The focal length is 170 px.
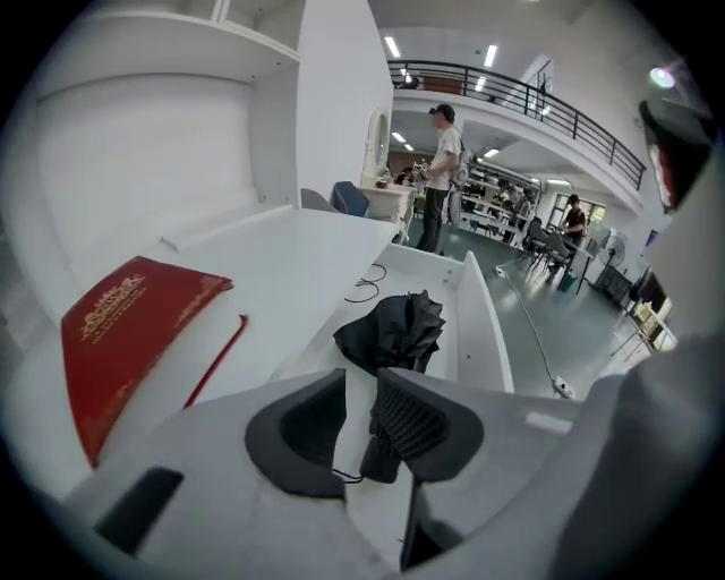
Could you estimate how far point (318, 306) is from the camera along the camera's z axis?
19.7 centimetres

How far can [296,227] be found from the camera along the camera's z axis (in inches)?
16.21

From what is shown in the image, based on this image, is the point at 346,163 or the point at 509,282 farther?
the point at 509,282

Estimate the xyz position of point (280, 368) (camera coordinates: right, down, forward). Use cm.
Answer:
(-7.1, 7.1, 13.0)

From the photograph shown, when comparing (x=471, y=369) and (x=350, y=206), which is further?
(x=350, y=206)

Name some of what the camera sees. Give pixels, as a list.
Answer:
- umbrella [397, 334]

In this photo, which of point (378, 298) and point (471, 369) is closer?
point (471, 369)

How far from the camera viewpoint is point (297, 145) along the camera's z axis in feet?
1.46

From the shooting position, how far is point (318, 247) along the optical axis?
32.8cm

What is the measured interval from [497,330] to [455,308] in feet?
0.69

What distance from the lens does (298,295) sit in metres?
0.21

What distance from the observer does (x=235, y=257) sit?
269mm

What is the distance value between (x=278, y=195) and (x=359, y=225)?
38.2cm

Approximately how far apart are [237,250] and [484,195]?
4811 mm

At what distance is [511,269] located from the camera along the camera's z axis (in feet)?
7.57

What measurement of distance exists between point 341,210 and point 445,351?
1.12 metres

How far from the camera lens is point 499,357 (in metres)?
0.17

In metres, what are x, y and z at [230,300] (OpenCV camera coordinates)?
(-0.167, 0.018, 0.183)
